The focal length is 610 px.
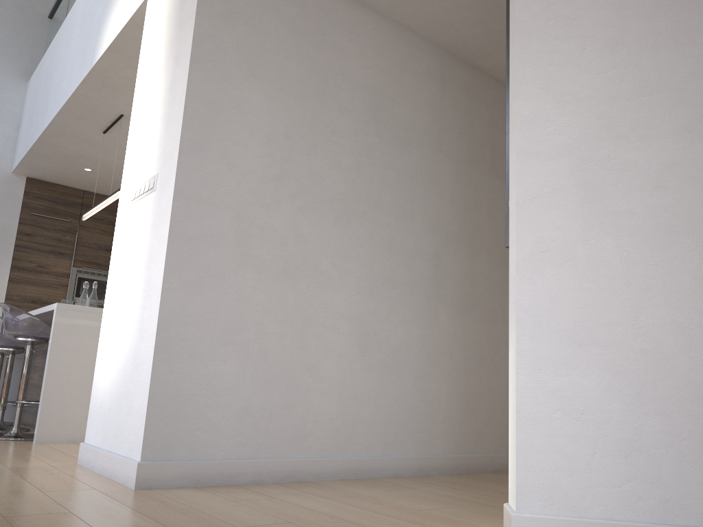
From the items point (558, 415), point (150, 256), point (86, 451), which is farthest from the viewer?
point (86, 451)

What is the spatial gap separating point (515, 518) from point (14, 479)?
73.2 inches

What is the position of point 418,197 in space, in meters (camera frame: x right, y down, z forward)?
(0.38, -0.37, 3.44)

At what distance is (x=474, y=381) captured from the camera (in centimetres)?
352

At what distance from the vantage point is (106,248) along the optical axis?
7.03 metres

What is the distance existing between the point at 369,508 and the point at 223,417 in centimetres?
74

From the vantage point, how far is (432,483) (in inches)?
114

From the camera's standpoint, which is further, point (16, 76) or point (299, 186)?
point (16, 76)

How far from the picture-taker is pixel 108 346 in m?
2.85

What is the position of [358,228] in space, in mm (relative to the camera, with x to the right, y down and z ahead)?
(37, -178, 3130)

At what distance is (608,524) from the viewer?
1.64 m

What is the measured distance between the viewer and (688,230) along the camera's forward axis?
180 cm

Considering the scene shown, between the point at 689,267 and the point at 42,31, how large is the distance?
7.31m

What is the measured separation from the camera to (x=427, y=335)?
3.34 metres

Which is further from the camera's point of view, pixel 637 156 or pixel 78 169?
pixel 78 169

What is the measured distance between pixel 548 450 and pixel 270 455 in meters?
1.33

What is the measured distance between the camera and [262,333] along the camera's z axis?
2.70 m

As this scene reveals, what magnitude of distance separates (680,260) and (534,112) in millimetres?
623

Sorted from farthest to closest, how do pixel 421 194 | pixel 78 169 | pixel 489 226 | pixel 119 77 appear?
pixel 78 169
pixel 119 77
pixel 489 226
pixel 421 194

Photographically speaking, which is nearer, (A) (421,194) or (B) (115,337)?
(B) (115,337)

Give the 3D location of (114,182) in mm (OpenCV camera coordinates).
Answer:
(-2573, -885, 6623)

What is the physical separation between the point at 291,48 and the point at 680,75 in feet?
5.87

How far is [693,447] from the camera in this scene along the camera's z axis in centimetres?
167
